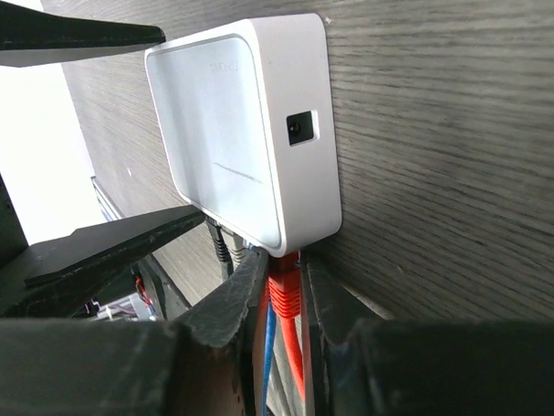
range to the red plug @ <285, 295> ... 14.4 cm
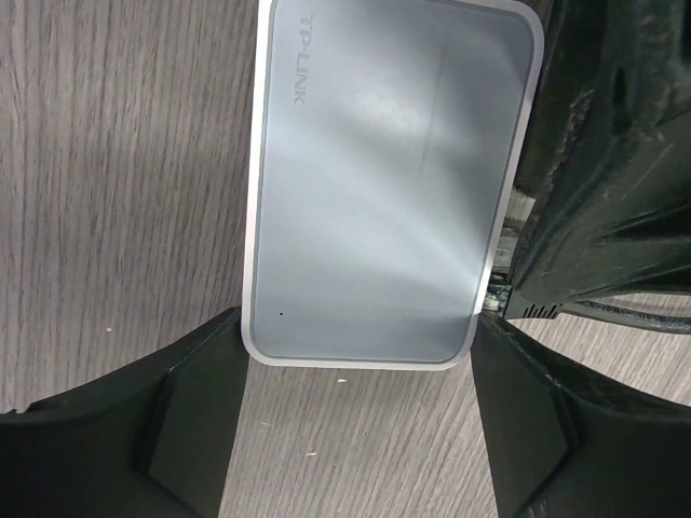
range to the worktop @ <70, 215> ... 13.6 cm
